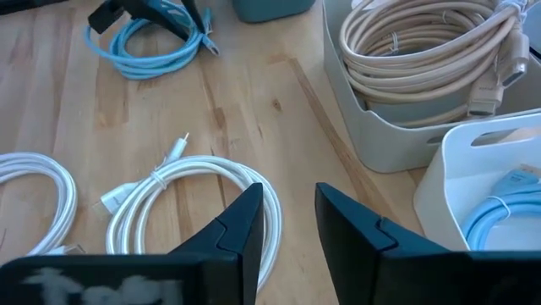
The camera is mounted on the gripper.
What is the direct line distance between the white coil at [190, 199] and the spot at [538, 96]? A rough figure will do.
30 cm.
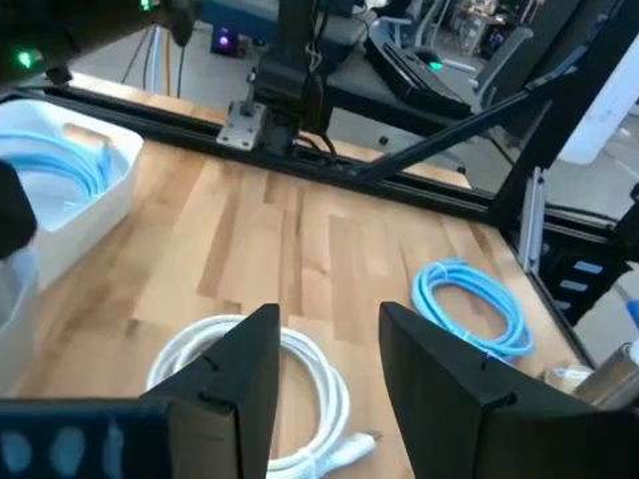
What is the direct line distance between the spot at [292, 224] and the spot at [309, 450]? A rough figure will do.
31 cm.
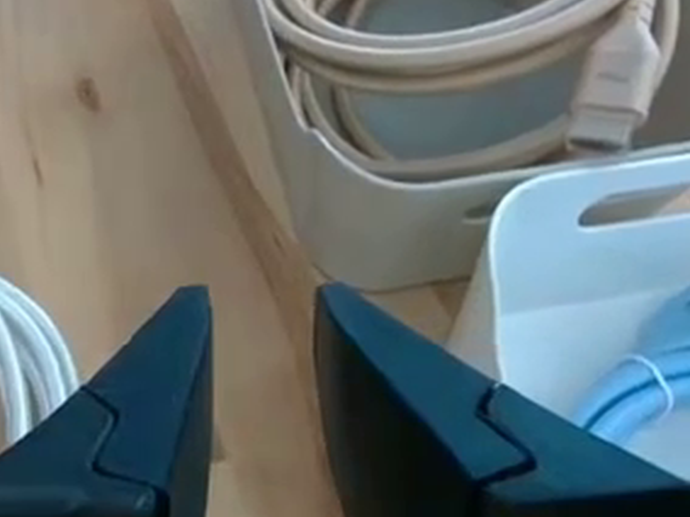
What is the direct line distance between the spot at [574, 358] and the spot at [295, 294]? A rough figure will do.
9 cm.
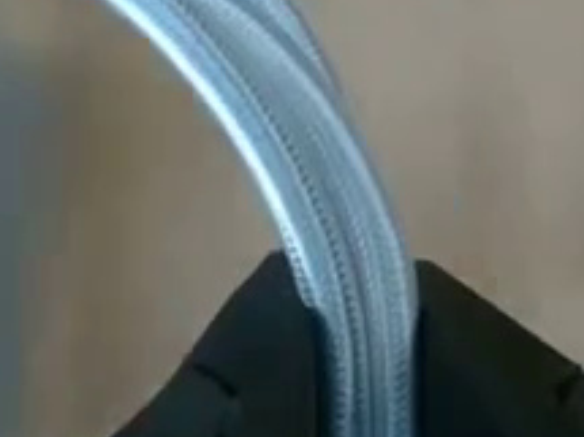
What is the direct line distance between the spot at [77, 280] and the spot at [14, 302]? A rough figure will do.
3 cm.
